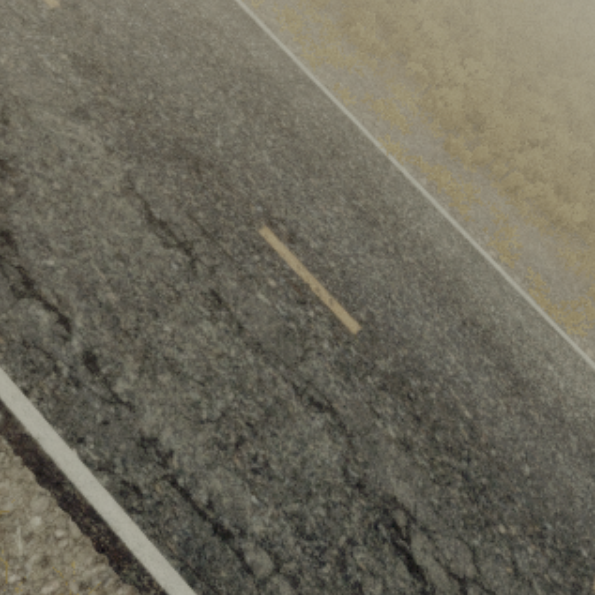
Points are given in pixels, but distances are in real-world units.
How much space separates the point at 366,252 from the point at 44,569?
18.1 ft

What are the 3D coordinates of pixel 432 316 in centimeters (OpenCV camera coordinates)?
(185, 23, 861)

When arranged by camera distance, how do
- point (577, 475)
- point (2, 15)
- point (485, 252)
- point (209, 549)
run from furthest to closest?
point (485, 252), point (577, 475), point (2, 15), point (209, 549)

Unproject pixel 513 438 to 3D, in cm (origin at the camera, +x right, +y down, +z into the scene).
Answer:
(278, 181, 826)

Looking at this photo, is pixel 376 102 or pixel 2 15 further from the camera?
pixel 376 102

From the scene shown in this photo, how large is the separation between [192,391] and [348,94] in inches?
263

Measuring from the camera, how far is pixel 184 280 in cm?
664

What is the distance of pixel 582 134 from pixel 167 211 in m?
12.1

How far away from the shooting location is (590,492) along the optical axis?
28.1 feet

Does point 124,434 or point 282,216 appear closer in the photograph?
point 124,434

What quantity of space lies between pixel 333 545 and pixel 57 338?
338cm

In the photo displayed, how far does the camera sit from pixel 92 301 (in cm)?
596

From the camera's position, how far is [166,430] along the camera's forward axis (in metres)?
5.78

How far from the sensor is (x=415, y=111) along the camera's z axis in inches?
463

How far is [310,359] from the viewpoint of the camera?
7058 millimetres

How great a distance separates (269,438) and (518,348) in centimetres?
478

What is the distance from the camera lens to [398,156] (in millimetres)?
10309

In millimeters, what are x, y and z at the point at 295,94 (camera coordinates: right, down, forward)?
(-53, -3317, 9594)

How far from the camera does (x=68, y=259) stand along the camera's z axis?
19.8 feet

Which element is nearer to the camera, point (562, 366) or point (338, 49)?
point (562, 366)

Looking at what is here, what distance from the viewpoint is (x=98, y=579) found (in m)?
5.06

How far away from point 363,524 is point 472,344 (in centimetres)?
339

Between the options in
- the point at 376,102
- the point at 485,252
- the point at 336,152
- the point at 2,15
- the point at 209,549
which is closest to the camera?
the point at 209,549
